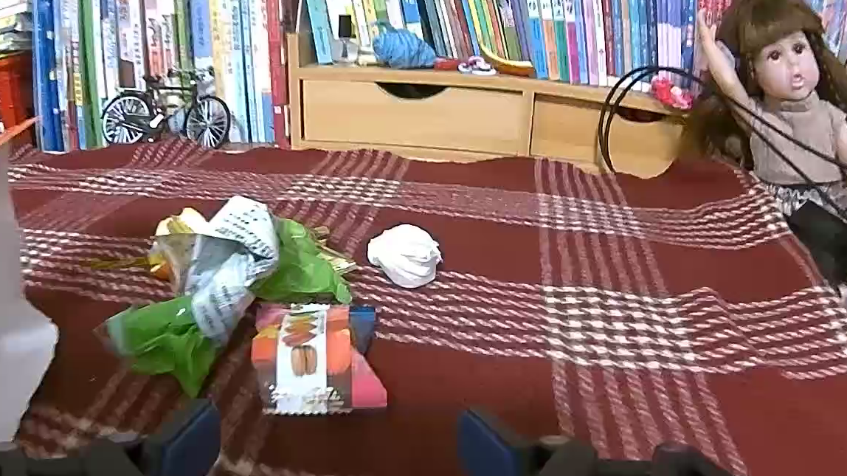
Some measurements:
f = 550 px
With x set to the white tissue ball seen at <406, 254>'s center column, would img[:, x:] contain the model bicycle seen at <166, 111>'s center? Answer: No
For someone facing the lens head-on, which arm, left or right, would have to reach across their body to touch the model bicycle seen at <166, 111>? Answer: Left
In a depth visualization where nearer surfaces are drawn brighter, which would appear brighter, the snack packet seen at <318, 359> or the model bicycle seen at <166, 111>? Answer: The snack packet
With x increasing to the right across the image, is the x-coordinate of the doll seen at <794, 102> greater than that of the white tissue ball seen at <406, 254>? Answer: Yes
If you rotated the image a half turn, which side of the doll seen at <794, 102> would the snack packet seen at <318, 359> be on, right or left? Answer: Right
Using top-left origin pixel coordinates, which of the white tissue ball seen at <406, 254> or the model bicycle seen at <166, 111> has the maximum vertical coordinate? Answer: The white tissue ball
